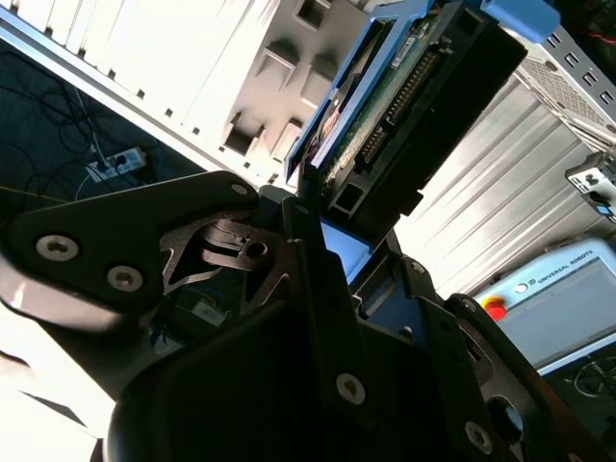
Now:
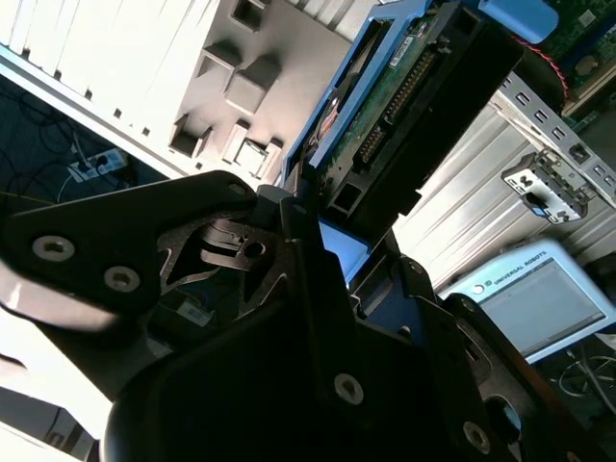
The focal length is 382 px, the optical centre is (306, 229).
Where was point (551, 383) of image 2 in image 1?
[565, 383]
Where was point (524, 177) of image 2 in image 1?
[590, 176]
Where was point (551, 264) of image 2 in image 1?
[596, 263]
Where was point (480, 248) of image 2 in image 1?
[524, 247]
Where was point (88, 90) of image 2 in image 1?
[140, 90]
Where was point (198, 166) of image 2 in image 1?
[246, 165]
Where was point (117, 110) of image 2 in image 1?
[169, 109]
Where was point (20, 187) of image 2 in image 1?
[39, 186]
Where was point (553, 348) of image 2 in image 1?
[591, 349]
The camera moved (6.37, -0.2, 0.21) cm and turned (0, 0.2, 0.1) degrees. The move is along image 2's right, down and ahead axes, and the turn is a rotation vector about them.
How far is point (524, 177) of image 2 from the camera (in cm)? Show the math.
In image 1: (590, 176)
Lens distortion: small
Corrected for the turn = (590, 176) rotated by (0, -0.2, -0.1) degrees = (588, 176)
Parallax in x = 588 - 524 = 64 px
Pixels from centre = 588 - 306 = 282 px
Depth = (focal length · move right - pixels from centre · move ahead) / parallax = (382 · 6.37 - 282 · 0.21) / 64 = (2433.34 - 59.22) / 64 = 2374.12 / 64 = 37.1 cm
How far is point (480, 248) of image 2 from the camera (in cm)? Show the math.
In image 1: (524, 247)
Lens distortion: small
Corrected for the turn = (524, 247) rotated by (0, -0.2, -0.1) degrees = (522, 247)
Parallax in x = 522 - 480 = 42 px
Pixels from centre = 522 - 306 = 216 px
Depth = (focal length · move right - pixels from centre · move ahead) / parallax = (382 · 6.37 - 216 · 0.21) / 42 = (2433.34 - 45.36) / 42 = 2387.98 / 42 = 56.9 cm
